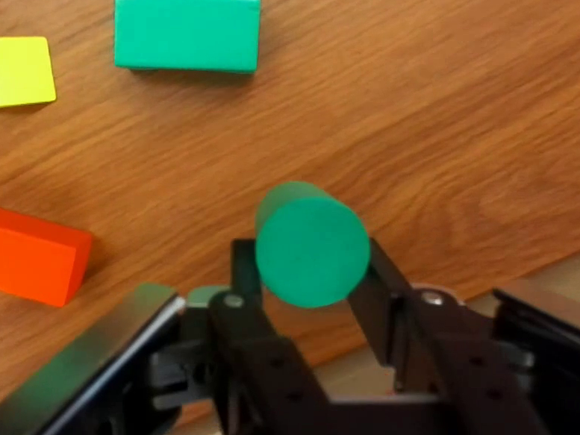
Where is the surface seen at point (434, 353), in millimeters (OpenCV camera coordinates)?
(26, 25, 105)

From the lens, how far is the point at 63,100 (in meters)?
0.248

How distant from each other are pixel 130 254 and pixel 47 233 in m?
0.042

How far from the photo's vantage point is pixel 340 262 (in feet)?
0.495

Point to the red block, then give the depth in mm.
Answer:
(1, 260), 228 mm

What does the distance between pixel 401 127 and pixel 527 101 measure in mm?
56

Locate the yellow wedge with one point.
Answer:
(10, 72)

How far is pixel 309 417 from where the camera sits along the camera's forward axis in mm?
83

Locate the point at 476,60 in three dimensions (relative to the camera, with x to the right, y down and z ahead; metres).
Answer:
(0.082, -0.070, 0.258)

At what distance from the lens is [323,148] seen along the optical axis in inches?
10.27

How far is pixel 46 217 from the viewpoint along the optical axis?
0.258 metres

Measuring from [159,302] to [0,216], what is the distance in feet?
0.544

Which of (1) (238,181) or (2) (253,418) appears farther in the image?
(1) (238,181)

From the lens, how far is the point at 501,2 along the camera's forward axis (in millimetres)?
254

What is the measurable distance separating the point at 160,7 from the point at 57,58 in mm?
65

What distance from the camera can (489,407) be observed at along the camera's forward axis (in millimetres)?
90

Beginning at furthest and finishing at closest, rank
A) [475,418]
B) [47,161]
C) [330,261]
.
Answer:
[47,161], [330,261], [475,418]

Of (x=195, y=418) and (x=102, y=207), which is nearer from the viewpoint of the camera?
(x=102, y=207)

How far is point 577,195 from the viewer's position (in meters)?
0.273

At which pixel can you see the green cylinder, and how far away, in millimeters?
[313, 251], 150 millimeters
